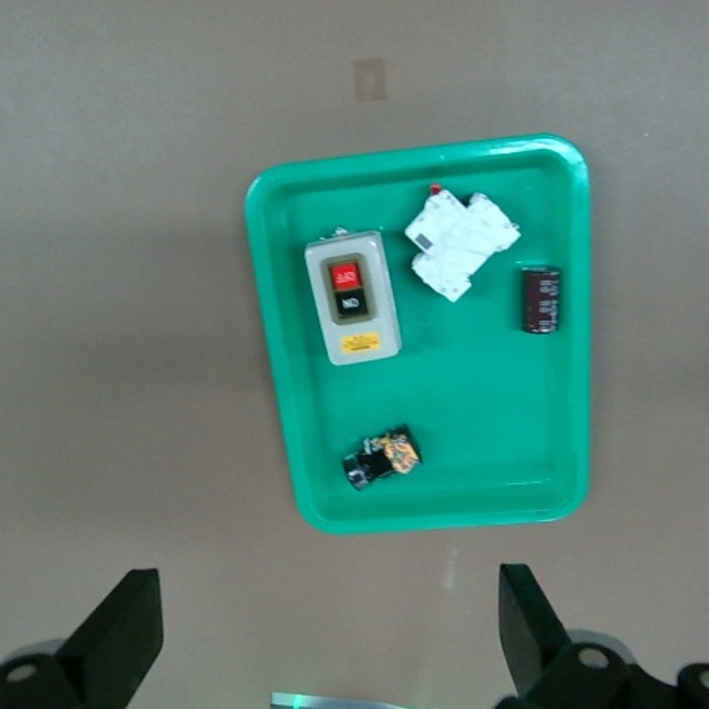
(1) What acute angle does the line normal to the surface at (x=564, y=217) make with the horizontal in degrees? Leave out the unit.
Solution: 30
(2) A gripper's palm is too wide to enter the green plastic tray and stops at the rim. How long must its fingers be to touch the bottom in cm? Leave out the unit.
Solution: 2.4
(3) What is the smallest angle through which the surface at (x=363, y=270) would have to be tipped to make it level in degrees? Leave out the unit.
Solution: 12
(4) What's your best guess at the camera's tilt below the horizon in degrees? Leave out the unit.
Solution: 71
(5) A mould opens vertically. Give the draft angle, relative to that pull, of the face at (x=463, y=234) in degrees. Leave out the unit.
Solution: 89
